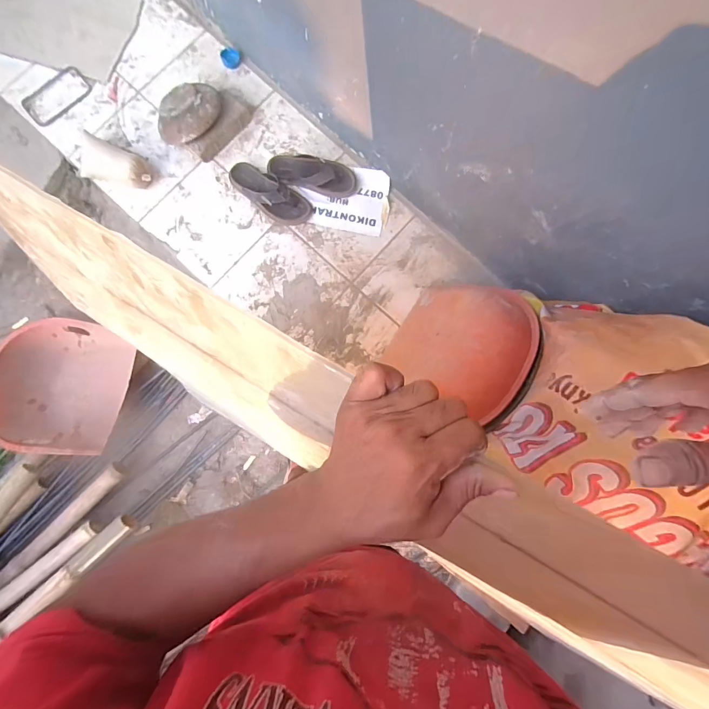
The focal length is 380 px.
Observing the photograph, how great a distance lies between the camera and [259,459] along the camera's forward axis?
1357 millimetres

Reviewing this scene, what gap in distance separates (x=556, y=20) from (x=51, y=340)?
5.175 ft

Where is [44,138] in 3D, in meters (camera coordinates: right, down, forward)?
(-1.001, -0.699, 1.240)

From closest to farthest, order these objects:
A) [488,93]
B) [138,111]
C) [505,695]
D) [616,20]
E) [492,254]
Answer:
[505,695]
[616,20]
[488,93]
[492,254]
[138,111]

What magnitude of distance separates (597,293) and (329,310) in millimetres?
698

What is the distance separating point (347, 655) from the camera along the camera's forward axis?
0.29 metres

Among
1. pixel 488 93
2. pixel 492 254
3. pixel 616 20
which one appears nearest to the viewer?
pixel 616 20

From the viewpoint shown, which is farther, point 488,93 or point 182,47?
point 182,47

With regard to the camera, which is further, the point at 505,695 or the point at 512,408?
the point at 512,408

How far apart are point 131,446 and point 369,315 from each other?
90.9cm

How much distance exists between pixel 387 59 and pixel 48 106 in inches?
44.41

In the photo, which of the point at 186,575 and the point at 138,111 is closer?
the point at 186,575

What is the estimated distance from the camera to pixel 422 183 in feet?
3.51

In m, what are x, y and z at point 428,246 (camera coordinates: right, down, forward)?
(0.227, -0.332, 1.182)

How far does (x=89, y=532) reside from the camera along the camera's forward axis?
115.8cm

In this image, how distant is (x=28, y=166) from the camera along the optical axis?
125.4 cm

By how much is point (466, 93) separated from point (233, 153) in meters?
0.76

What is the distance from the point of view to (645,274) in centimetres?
77.0

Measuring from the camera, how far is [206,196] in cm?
119.6

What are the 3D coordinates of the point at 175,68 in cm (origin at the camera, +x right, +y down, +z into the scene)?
(-58.1, -92.8, 124.6)

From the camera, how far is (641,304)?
83.3cm

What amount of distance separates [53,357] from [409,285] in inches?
48.48

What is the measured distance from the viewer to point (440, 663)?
297 millimetres
